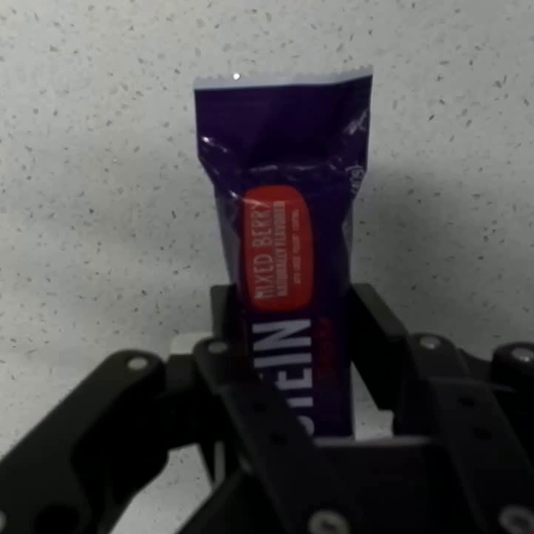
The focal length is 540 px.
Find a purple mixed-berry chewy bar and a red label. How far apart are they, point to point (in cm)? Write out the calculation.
Purple mixed-berry chewy bar: pixel (282, 128), depth ~ 14.3 cm
Red label: pixel (276, 221), depth ~ 14.7 cm
Gap in the image plane ~ 2.4 cm
Depth gap = 14.7 - 14.3 = 0.4 cm
Straight-line distance = sqrt(gap in the image plane**2 + depth gap**2) = sqrt(2.4**2 + 0.4**2) = 2.4 cm
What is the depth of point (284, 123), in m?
0.142
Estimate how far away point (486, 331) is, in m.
0.283
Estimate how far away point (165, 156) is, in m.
0.248
